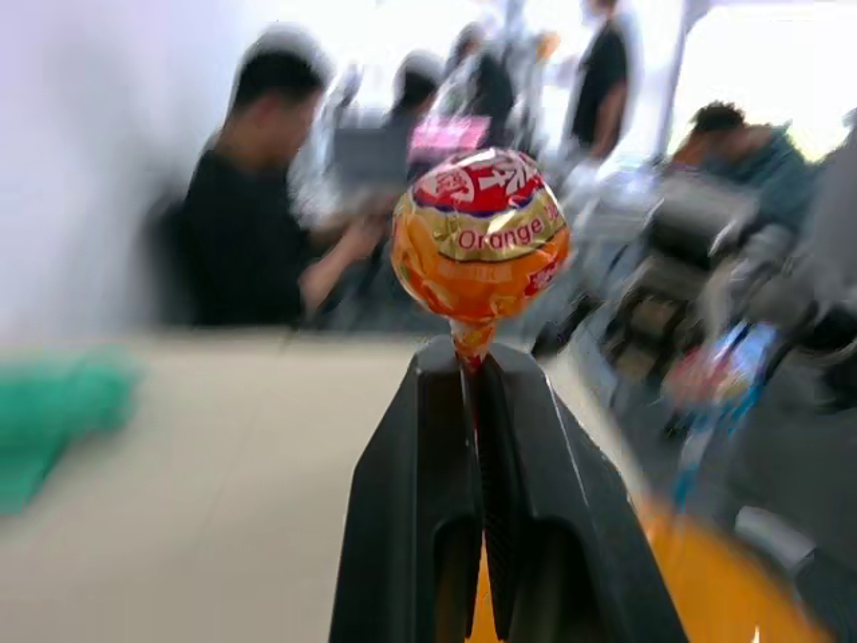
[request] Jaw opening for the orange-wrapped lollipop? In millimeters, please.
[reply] 27 millimeters
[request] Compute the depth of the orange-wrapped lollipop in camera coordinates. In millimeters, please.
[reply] 77 millimeters
